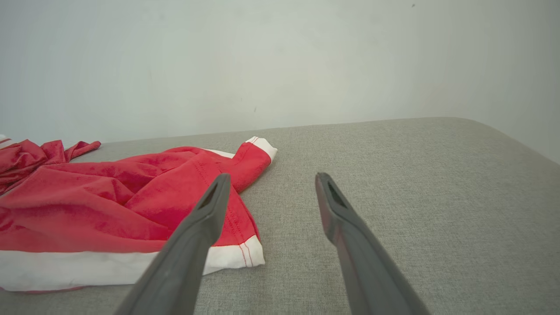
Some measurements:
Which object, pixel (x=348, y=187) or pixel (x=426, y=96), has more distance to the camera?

pixel (x=426, y=96)

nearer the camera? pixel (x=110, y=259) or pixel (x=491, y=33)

pixel (x=110, y=259)

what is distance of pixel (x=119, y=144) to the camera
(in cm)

47.4

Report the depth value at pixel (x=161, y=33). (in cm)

51.4

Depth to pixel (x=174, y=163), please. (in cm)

26.6

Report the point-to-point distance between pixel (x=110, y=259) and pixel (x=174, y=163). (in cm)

12.2

